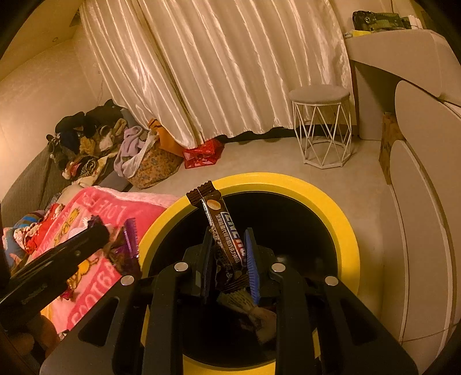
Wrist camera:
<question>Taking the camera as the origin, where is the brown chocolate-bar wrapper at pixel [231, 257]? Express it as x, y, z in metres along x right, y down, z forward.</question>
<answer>(0.001, 0.042, 0.103)</answer>
